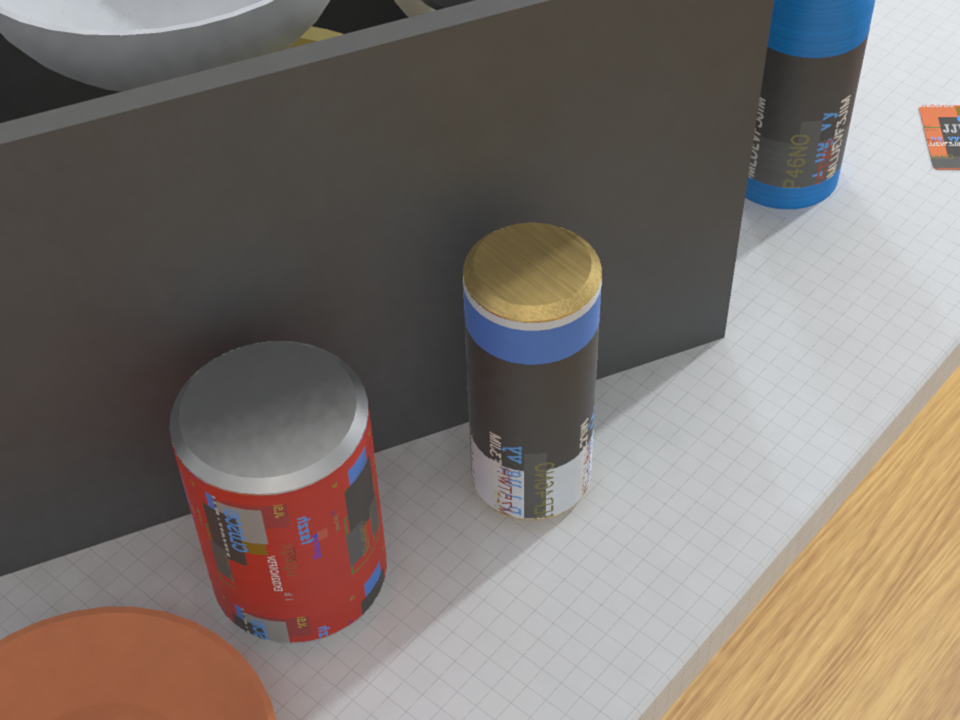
What depth would a depth sensor at the camera report for the spot at pixel <275, 321>? Round it.
Answer: 60 centimeters.
what depth is the can @ <531, 367> at
Round it.
Answer: 58 centimeters.
Is the camera more than 48 centimeters away from the spot at pixel <132, 663>? Write 1 for yes and 0 for no.
Answer: 1
Find the distance between the spot at pixel <275, 321> and the can @ <531, 367>. Round it.
Answer: 11 centimeters.
farther from camera: the spot at pixel <340, 714> or the spot at pixel <663, 393>?
Answer: The spot at pixel <663, 393>.
Depth check: which is nearer the camera, the spot at pixel <403, 34> or the spot at pixel <127, 550>?
Answer: The spot at pixel <403, 34>.
How far are the spot at pixel <132, 663> and the spot at pixel <340, 714> from each other? Round it.
Answer: 9 centimeters.
What's the range from the camera to the spot at pixel <338, 375>? Round it.
Answer: 57 centimeters.
